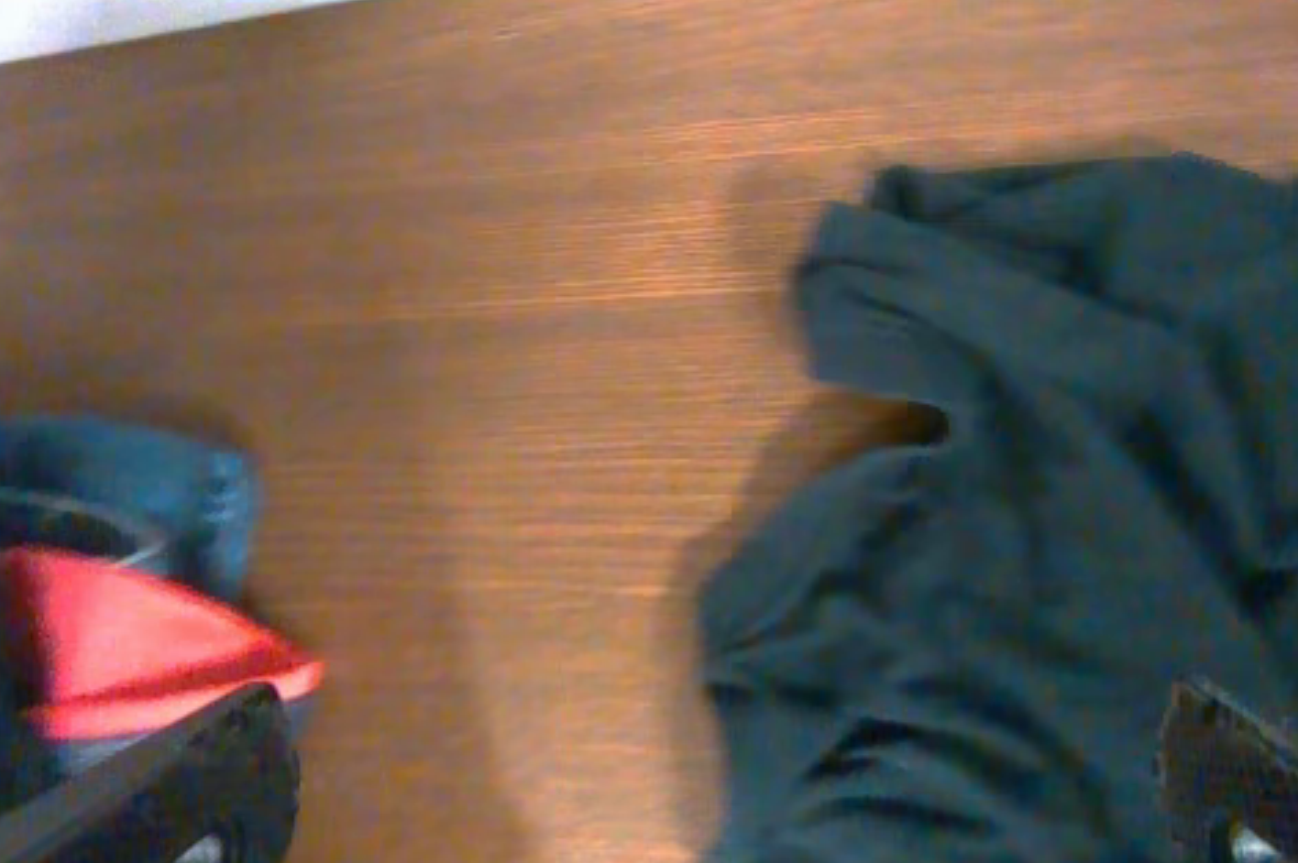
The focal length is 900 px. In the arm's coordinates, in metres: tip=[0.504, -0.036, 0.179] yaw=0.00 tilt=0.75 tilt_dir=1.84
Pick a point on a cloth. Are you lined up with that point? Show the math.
Cloth: at (1260, 487)
Going straight down, the gripper lands at: (875, 676)
Error right in the picture ≈ 0.113 m
Error up in the picture ≈ 0.054 m
Picture right, in the arm's axes = (cos(yaw), sin(yaw)) = (cos(0.00), sin(0.00)) = (1.000, 0.000)
Picture up, in the arm's axes = (-sin(yaw), cos(yaw)) = (0.000, 1.000)
Move = error right * picture right + error up * picture up = 0.113 * (1.000, 0.000) + 0.054 * (0.000, 1.000) = (0.113, 0.054) m
Goal = tip + move = (0.504, -0.036) + (0.113, 0.054) = (0.617, 0.018) m
Length of the move = sqrt(0.113^2 + 0.054^2) = 0.125 m
Lined up (within 0.02 m)? 0.125 >= 0.02, so no
